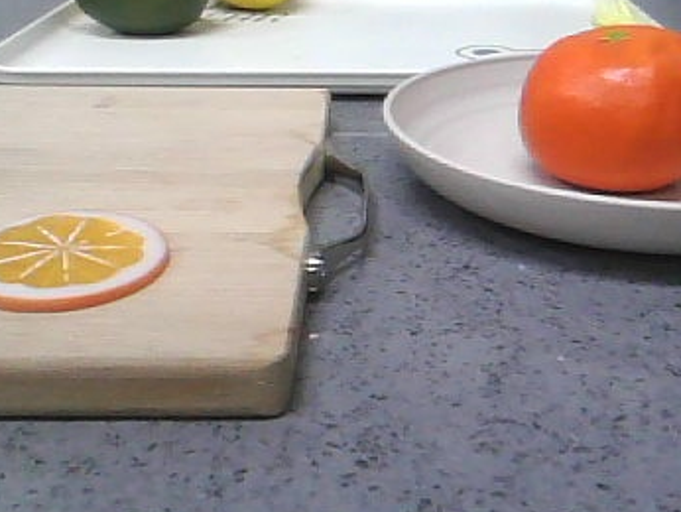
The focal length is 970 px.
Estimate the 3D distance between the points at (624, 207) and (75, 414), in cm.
16.4
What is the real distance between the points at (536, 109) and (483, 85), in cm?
10.5
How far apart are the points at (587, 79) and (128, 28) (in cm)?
34.8
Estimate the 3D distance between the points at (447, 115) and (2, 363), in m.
0.250
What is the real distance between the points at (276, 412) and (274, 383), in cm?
0.8
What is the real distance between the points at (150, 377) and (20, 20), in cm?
61.0
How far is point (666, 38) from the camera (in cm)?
34.4
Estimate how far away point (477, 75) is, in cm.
44.7
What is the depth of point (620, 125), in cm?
32.7
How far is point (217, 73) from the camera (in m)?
0.481
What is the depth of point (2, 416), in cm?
23.4
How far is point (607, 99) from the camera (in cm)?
32.8
